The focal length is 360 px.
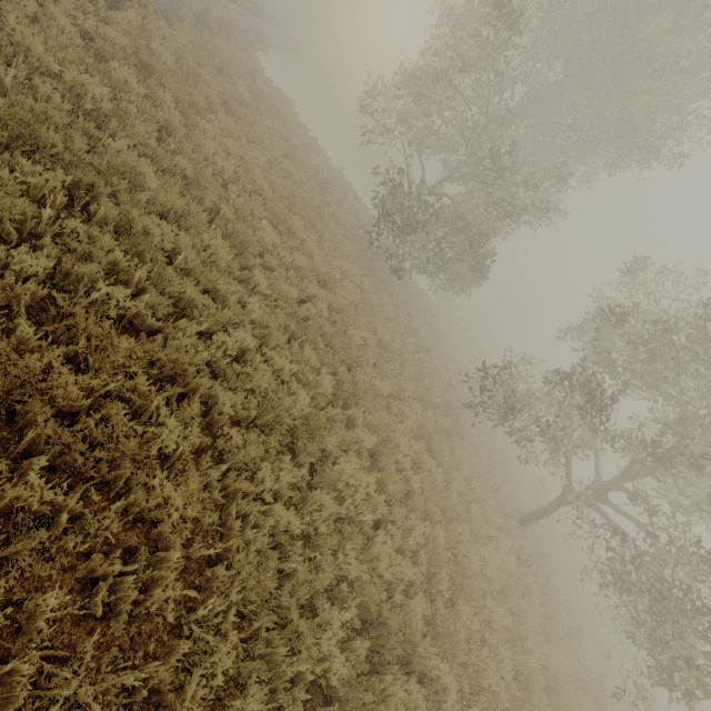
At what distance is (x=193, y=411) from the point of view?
4332mm

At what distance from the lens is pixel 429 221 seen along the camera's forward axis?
16391 mm

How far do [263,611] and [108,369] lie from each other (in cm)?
301

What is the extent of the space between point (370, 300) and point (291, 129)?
10.2 m

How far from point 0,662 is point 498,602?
9.46 m

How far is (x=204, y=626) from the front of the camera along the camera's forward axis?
329 cm

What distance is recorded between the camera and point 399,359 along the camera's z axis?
1219cm

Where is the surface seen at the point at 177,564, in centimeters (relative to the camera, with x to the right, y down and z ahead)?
(-159, 187, 318)

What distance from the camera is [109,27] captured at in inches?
289

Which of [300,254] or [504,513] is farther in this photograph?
[504,513]

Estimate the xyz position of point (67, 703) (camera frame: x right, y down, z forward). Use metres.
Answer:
(-1.91, 2.31, 2.36)

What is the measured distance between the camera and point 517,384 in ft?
41.4

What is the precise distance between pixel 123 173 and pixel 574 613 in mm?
20271

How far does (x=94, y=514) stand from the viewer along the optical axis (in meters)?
3.24

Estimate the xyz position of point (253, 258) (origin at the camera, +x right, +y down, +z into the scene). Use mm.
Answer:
(-2337, -2234, 8172)

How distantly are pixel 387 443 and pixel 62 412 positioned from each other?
6004 millimetres

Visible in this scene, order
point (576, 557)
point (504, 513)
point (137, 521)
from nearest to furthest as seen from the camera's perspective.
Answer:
point (137, 521) → point (504, 513) → point (576, 557)

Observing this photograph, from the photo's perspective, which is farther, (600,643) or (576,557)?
(576,557)

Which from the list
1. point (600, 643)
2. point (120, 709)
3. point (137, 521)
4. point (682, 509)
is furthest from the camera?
point (600, 643)

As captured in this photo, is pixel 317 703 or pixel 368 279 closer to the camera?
pixel 317 703

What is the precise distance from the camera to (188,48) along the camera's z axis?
11.2 m

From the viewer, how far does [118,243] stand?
192 inches

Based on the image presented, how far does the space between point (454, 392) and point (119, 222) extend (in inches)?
583
